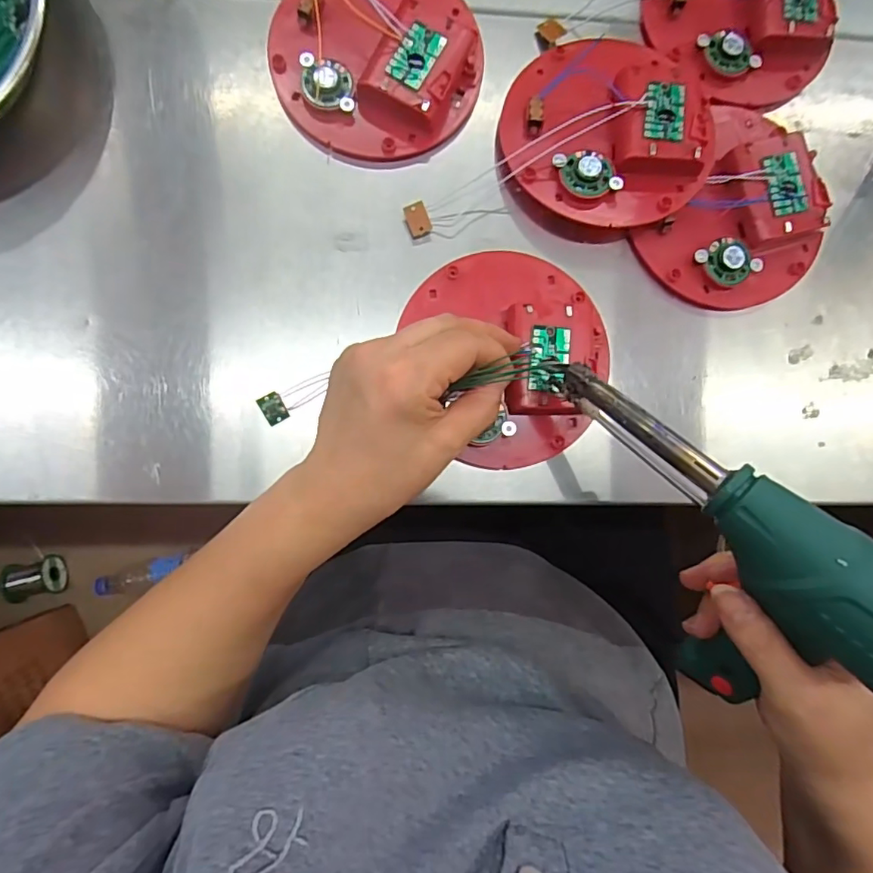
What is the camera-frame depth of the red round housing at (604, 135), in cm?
30.8
